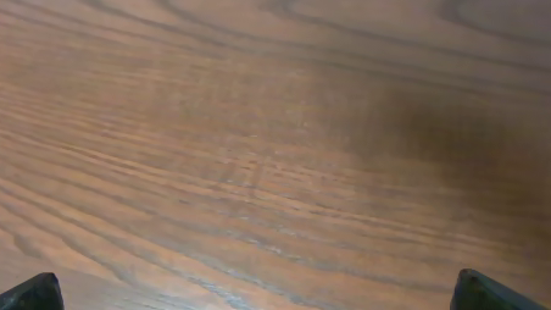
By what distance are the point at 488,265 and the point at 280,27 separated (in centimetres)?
22.9

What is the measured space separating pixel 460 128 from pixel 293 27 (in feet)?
0.49

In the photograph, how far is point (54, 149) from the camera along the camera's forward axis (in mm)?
320

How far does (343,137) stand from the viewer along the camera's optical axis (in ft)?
0.97

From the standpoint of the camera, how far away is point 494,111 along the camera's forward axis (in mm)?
287

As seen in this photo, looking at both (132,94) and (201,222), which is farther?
(132,94)

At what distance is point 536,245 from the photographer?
0.26 m

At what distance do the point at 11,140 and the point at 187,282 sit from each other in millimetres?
200

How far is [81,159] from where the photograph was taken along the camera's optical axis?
315 mm

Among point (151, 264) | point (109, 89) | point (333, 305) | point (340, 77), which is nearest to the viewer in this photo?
point (333, 305)

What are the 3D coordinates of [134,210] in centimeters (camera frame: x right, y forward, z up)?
(-10.9, 29.8, -4.3)

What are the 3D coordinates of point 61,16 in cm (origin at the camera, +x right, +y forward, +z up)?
(-19.8, 35.5, 12.8)

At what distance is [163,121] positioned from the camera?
0.32 metres

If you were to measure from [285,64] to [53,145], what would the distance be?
20.5cm

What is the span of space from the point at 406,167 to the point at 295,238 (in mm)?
93

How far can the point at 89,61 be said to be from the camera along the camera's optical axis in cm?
33.8

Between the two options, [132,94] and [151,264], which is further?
[132,94]

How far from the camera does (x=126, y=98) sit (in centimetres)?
32.5

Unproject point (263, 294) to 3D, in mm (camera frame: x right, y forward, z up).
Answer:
(-8, 272, -96)

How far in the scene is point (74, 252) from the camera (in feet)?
0.97

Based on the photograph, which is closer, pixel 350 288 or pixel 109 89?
pixel 350 288

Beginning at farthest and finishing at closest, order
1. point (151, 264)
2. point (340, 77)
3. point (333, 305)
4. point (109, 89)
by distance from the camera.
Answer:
point (109, 89)
point (340, 77)
point (151, 264)
point (333, 305)

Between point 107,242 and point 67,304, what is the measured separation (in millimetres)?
54
